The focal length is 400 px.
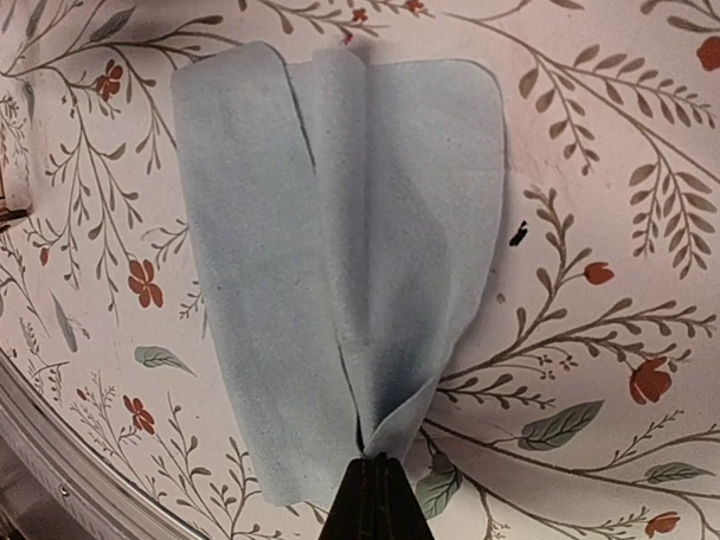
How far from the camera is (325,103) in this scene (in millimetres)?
87

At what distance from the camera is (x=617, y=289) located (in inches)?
3.06

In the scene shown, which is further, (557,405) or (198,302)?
(198,302)

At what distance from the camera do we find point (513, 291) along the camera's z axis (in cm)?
8.6

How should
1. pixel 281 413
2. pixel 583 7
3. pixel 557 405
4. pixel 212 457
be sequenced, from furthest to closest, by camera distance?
pixel 212 457 → pixel 281 413 → pixel 557 405 → pixel 583 7

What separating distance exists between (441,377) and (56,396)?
0.213 meters

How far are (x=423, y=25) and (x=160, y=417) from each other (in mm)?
160

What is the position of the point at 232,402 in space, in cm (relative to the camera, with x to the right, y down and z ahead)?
(-4.1, 4.2, 12.1)

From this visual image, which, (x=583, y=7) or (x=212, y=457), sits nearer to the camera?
(x=583, y=7)

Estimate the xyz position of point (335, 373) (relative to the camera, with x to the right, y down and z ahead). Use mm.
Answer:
(-6, 27, 104)

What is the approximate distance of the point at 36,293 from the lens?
6.28 inches

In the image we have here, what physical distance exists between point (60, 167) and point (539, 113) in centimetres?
17.1

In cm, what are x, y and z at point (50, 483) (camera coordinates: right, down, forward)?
(-24.7, 16.9, 22.4)

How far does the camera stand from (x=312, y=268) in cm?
10.0

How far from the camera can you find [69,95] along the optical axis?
0.402 feet

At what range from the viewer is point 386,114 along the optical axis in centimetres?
8.5

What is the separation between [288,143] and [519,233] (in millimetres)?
58

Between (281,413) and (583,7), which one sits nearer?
(583,7)

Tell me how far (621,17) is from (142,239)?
14.8cm

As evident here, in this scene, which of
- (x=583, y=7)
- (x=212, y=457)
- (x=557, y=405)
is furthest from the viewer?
(x=212, y=457)

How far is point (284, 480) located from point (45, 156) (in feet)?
0.538

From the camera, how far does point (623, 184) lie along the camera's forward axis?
0.072 meters

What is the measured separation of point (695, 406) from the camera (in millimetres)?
75
